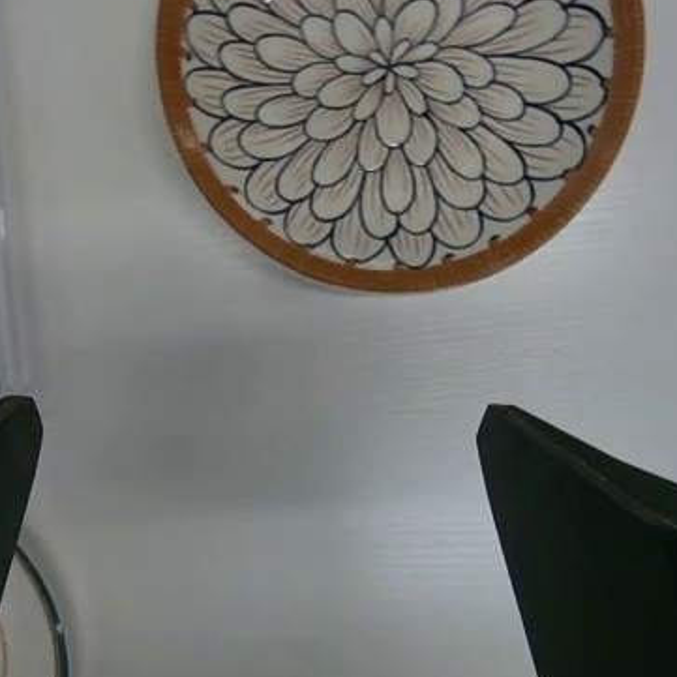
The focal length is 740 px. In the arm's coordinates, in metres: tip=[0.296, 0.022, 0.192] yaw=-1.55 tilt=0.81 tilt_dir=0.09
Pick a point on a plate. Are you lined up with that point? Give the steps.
Plate: pixel (400, 57)
Where the gripper would land if lowered vertically: (289, 333)
Error right in the image ~ 0.052 m
Error up in the image ~ 0.127 m
Image right, in the arm's axes = (cos(yaw), sin(yaw)) = (cos(-1.55), sin(-1.55)) = (0.021, -1.000)
Image up, in the arm's axes = (-sin(yaw), cos(yaw)) = (1.000, 0.021)
Move = error right * image right + error up * image up = 0.052 * (0.021, -1.000) + 0.127 * (1.000, 0.021) = (0.128, -0.049) m
New position = tip + move = (0.296, 0.022) + (0.128, -0.049) = (0.424, -0.027) m
Distance to move = sqrt(0.128**2 + (-0.049)**2) = 0.137 m
Lined up (within 0.02 m)? 0.137 >= 0.02, so no
